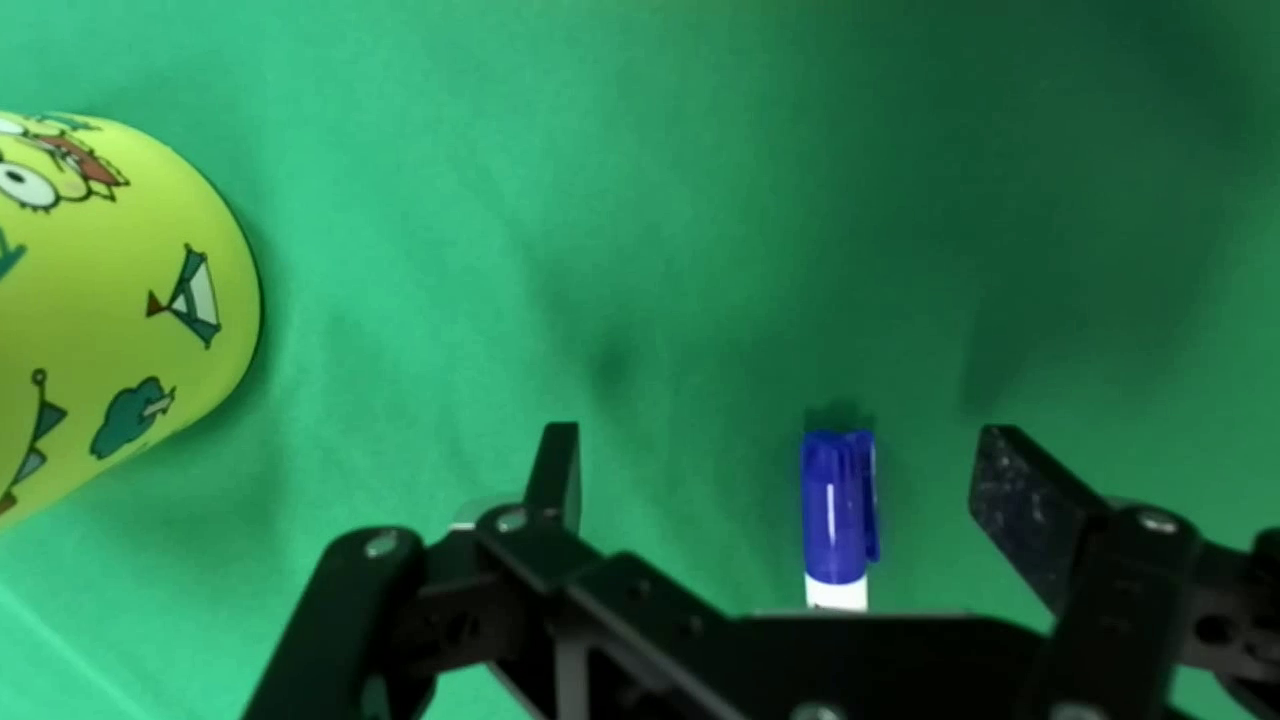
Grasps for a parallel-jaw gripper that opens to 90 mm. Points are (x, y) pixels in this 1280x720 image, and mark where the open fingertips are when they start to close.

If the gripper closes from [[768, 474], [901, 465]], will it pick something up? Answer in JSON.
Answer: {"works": true}

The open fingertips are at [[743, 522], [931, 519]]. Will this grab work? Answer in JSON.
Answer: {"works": true}

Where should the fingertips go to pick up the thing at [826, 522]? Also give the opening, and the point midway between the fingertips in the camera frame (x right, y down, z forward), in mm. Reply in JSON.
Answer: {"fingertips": [[755, 509], [918, 503]], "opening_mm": 42, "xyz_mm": [51, 38, 194]}

